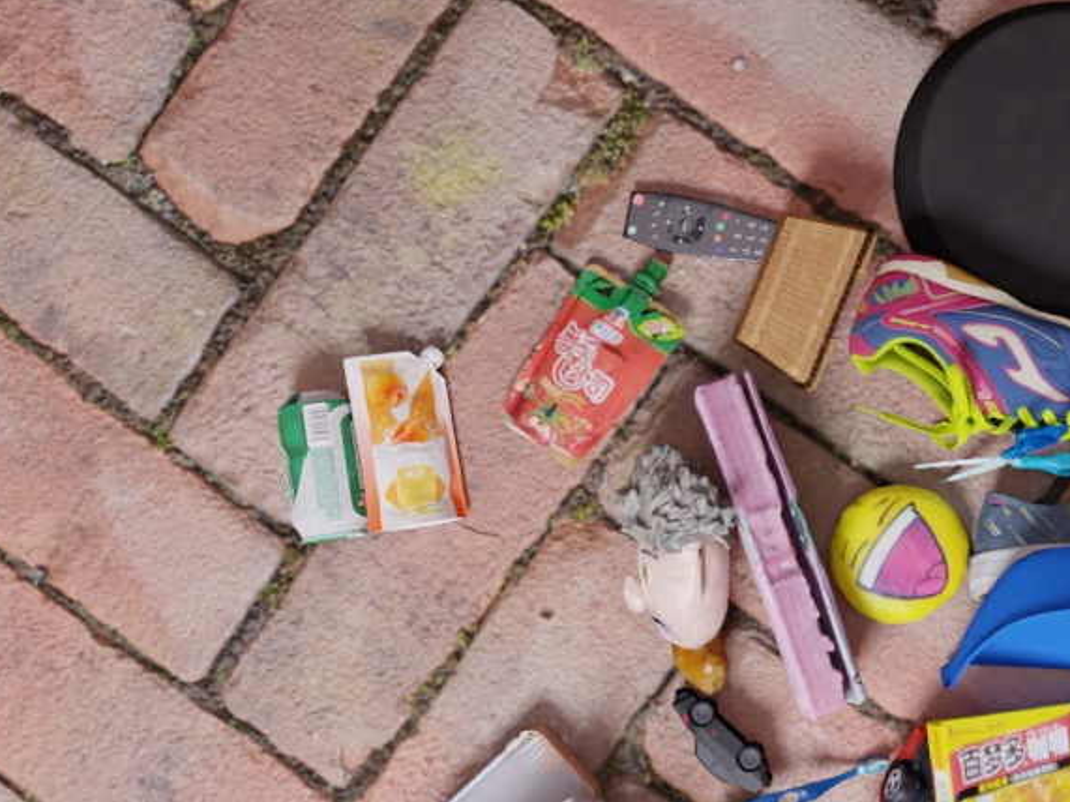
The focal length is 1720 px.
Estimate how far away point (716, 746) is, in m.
1.150
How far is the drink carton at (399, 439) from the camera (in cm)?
118.3
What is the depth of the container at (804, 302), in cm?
114.4
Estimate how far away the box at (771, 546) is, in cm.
114.1
